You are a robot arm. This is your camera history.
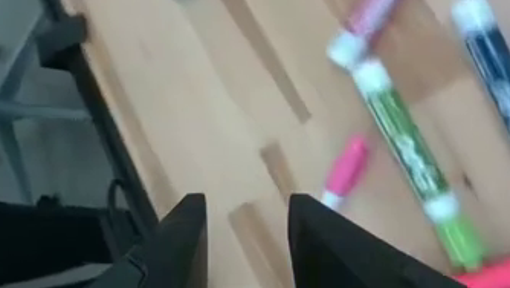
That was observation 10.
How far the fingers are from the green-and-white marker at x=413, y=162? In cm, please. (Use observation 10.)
Roughly 18.6 cm
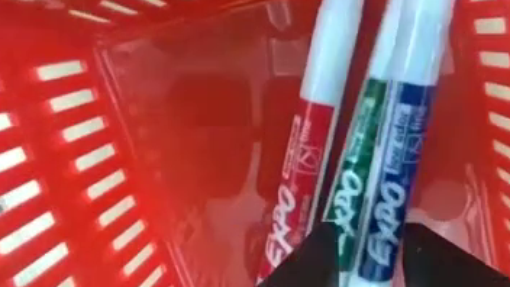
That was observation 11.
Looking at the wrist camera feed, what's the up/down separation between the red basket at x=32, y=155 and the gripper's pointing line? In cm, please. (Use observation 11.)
Up 2.3 cm
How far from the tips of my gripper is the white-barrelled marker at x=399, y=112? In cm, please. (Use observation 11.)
Roughly 3.0 cm
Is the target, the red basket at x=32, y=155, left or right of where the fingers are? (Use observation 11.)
Left
